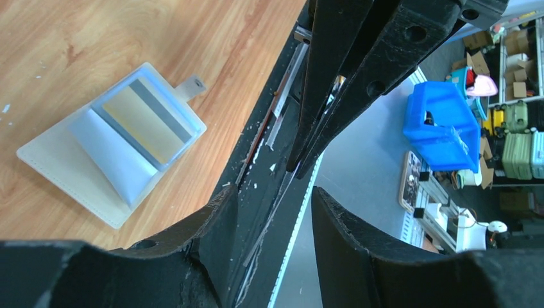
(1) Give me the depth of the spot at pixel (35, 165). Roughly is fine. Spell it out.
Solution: Nine inches
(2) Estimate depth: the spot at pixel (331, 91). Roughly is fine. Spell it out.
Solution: Six inches
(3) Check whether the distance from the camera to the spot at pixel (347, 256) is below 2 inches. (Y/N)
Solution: N
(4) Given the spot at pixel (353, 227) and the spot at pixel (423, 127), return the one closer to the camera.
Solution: The spot at pixel (353, 227)
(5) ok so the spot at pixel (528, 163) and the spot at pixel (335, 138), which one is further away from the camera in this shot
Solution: The spot at pixel (528, 163)
